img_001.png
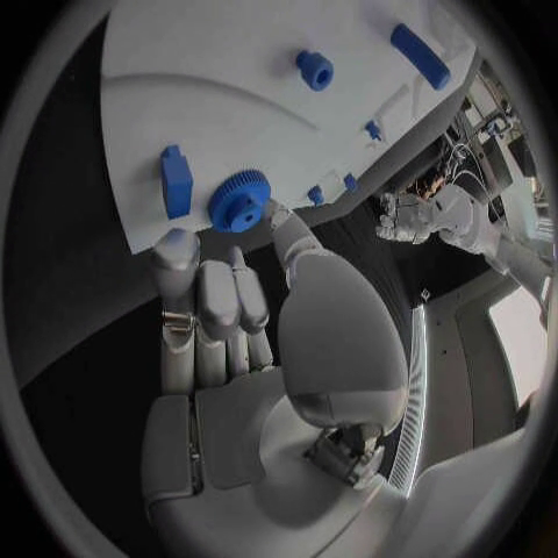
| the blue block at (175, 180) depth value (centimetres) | 6 |
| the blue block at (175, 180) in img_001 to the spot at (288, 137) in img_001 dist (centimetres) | 10 |
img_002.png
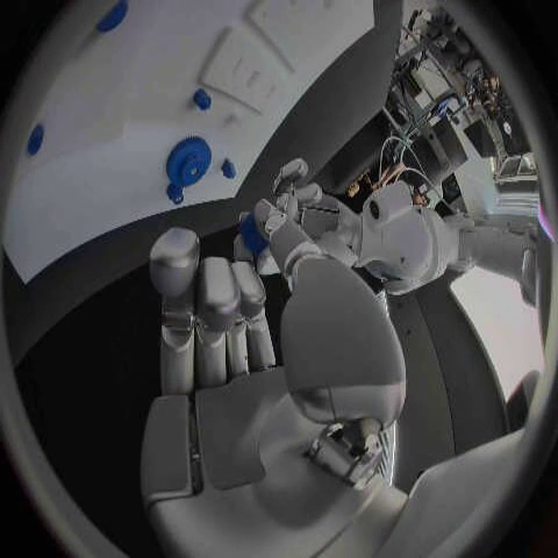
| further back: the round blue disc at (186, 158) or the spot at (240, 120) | spot at (240, 120) |
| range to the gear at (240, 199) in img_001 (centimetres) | 13 |
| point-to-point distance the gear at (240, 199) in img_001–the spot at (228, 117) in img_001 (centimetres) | 6 |
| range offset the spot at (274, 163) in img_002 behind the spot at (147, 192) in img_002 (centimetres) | 17 |
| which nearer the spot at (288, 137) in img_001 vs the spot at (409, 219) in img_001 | spot at (288, 137) in img_001 |
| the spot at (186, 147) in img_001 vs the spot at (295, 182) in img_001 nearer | spot at (186, 147) in img_001 |
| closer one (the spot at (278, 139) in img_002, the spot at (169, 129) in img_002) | spot at (169, 129) in img_002 |
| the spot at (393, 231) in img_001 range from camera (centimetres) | 28 |
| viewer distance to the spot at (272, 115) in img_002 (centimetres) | 19 |
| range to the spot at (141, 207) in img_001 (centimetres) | 8 |
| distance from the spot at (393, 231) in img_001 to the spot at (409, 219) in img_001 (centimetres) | 5 |
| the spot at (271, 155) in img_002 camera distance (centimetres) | 29 |
